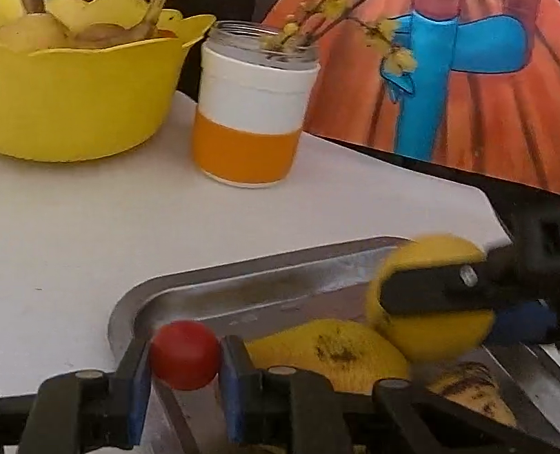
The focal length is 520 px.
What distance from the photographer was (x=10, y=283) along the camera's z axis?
223 mm

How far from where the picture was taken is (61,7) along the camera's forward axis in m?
0.400

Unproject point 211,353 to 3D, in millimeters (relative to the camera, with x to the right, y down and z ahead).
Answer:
(-19, 35, 139)

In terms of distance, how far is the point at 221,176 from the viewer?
14.05 inches

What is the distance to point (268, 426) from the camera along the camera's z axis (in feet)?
0.334

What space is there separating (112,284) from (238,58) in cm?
16.4

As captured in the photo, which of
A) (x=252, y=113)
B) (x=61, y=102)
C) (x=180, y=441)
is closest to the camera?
(x=180, y=441)

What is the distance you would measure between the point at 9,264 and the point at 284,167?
0.671 feet

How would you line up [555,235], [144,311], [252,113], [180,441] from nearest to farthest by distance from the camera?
[555,235]
[180,441]
[144,311]
[252,113]

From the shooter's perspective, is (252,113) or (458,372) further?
(252,113)

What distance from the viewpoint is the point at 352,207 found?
37.6cm

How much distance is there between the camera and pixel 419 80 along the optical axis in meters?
0.690

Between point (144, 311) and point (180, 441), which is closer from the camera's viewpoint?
point (180, 441)

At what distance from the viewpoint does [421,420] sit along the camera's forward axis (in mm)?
83

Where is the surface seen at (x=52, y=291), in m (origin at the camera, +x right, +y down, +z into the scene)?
(-0.109, 0.032, 0.228)

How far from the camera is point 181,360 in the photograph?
136 millimetres

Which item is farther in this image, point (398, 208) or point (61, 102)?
point (398, 208)

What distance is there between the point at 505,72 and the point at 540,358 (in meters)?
0.571

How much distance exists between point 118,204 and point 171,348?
189 mm

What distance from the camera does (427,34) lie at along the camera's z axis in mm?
655

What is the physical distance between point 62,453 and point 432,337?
151 mm

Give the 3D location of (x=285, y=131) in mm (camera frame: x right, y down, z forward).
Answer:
(5, -65, 347)

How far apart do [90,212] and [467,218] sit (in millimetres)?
297
